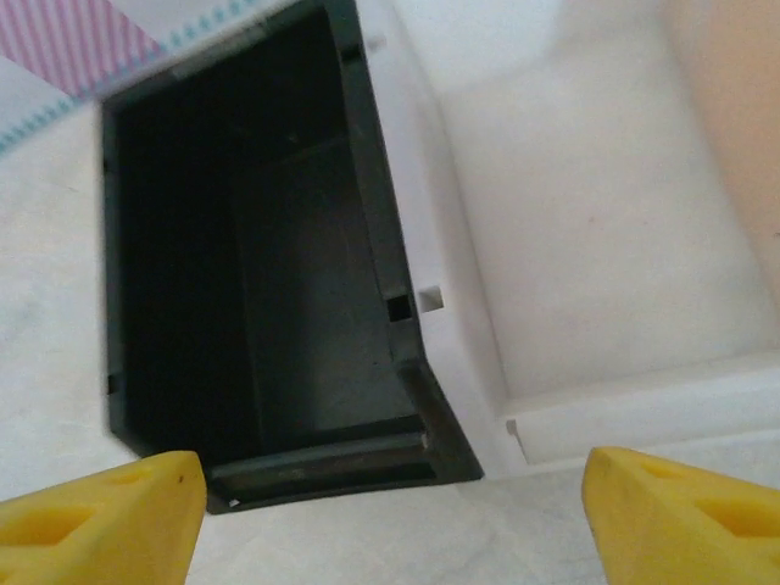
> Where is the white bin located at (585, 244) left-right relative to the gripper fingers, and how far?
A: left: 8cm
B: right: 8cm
B
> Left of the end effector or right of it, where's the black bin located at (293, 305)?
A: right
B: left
B
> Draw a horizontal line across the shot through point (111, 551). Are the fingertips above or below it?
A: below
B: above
B
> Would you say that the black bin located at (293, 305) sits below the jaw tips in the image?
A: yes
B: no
B
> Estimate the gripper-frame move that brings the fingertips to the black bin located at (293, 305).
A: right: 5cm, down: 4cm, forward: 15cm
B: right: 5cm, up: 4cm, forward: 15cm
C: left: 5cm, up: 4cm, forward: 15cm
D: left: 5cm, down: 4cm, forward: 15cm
D
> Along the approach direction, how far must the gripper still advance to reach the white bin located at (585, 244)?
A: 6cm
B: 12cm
B
